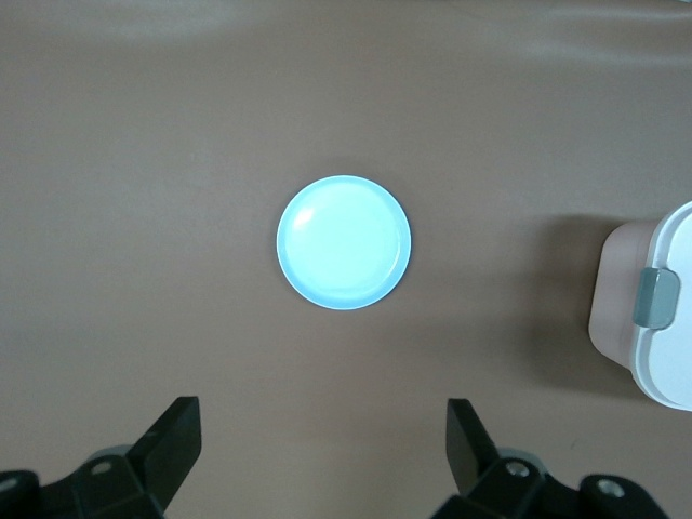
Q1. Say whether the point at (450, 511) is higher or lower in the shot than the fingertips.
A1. lower

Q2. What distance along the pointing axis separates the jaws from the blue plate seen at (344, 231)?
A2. about 43.7 centimetres

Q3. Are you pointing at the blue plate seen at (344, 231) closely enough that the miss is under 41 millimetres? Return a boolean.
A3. false

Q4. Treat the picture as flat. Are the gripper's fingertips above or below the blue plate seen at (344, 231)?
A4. below

